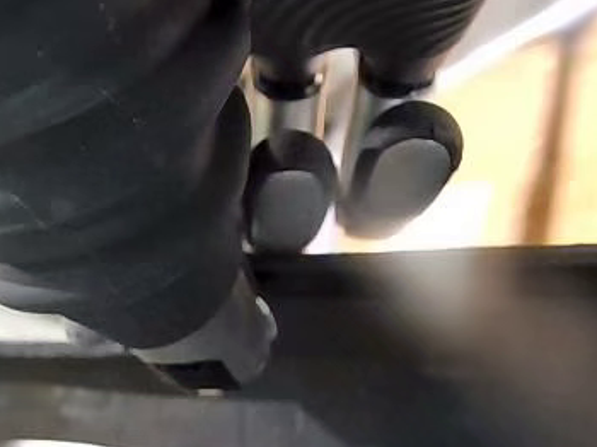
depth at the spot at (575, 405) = 0.124 metres.
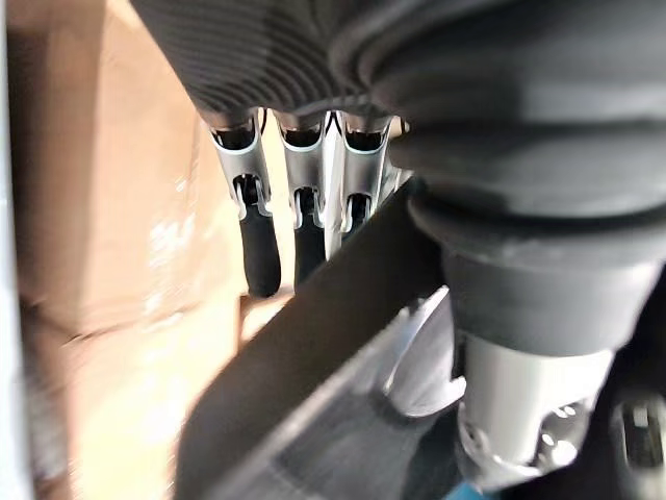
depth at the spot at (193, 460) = 0.081 metres.
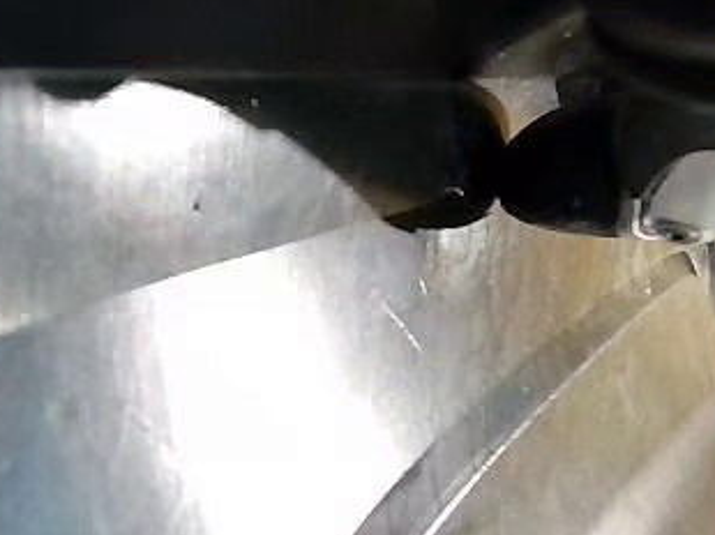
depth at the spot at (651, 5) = 0.081 metres.
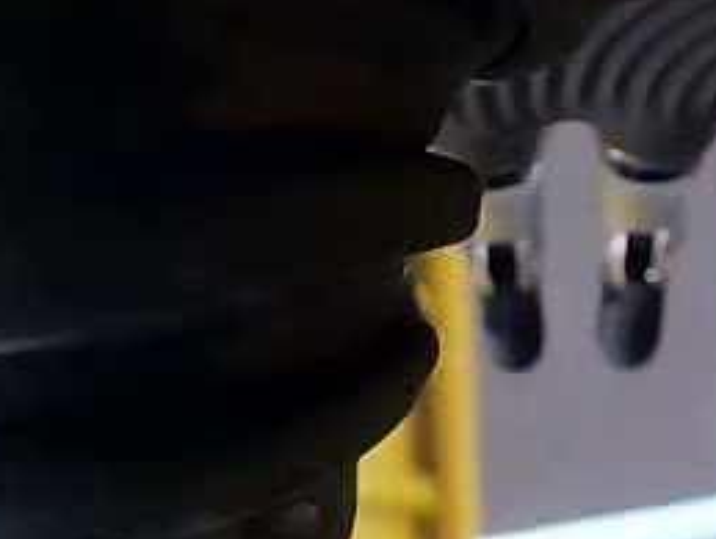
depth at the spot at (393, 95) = 0.066 metres.
